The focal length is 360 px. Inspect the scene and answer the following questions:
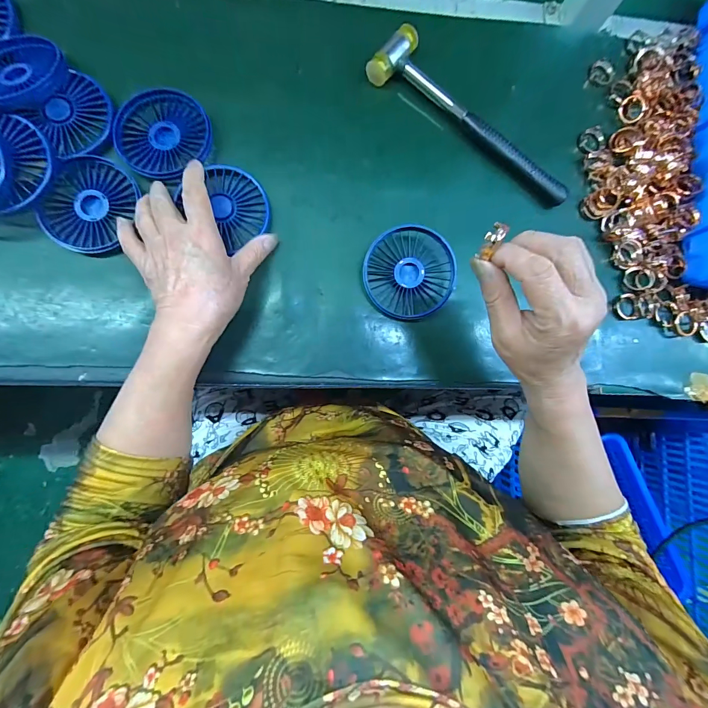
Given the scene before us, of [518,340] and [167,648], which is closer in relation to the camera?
[167,648]

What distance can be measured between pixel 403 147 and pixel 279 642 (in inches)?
16.03

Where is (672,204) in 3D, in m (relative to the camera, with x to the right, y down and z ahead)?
(0.333, -0.156, 0.372)

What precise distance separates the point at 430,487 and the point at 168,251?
0.271 meters

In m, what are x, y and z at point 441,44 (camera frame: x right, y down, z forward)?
(0.098, -0.348, 0.400)

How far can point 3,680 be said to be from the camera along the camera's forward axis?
0.494ft

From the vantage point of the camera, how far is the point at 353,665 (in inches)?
5.95

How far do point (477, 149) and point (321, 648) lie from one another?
420mm

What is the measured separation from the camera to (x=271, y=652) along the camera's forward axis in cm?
15.4

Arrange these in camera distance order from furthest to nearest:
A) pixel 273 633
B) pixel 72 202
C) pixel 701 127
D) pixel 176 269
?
pixel 701 127 → pixel 72 202 → pixel 176 269 → pixel 273 633

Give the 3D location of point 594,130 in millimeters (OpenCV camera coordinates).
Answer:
(256, -237, 378)

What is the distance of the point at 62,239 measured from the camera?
325 millimetres

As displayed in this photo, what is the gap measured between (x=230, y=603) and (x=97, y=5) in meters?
0.538

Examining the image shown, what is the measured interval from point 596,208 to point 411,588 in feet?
1.320

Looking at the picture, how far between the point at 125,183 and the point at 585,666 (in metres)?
0.480

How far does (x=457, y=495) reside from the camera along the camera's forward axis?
251 mm

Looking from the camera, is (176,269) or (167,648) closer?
(167,648)

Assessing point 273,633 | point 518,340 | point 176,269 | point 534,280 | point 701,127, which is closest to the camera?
point 273,633

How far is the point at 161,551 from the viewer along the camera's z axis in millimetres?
210

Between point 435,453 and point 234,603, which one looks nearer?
point 234,603

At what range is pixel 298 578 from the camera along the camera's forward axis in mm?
181

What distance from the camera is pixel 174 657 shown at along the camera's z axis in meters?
0.162

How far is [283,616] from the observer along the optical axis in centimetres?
16.6
